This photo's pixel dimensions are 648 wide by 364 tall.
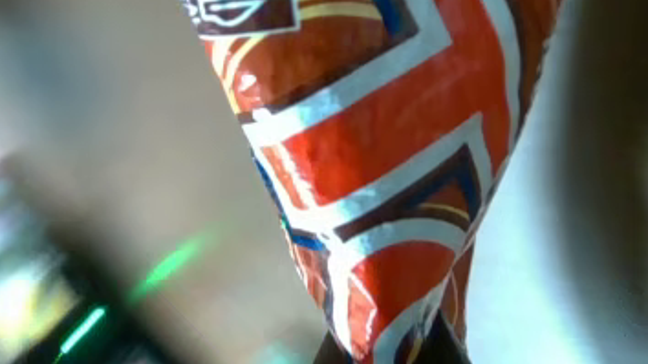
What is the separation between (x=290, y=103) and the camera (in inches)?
2.56

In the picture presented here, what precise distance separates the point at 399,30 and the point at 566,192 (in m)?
0.07

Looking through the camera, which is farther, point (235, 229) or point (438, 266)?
point (235, 229)

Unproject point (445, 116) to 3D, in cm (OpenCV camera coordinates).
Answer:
(1.4, -0.8, 6.7)

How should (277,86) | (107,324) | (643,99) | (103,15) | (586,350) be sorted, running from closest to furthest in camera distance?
(277,86) → (643,99) → (586,350) → (103,15) → (107,324)

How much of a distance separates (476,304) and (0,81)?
37.8 cm

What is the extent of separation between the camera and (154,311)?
45.6cm

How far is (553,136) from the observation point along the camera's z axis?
11.0cm

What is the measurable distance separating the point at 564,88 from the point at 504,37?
0.137ft

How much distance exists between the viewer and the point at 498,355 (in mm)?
164

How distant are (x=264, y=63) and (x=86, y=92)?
26.6cm

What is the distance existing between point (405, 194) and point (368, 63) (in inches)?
0.60

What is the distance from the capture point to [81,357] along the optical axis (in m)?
0.46

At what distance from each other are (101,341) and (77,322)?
0.96 inches

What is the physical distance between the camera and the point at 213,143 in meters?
0.23

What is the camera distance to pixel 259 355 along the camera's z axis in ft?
1.06

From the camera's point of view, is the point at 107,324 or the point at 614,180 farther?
the point at 107,324

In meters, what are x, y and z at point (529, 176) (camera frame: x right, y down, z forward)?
(0.043, -0.001, 0.120)

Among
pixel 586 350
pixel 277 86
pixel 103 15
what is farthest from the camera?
pixel 103 15

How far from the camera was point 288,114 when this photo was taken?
0.07m

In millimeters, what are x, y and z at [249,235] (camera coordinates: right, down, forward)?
(-29, 21, 249)

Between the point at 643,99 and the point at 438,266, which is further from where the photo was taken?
the point at 643,99

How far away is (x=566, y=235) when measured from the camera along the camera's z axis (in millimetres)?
121
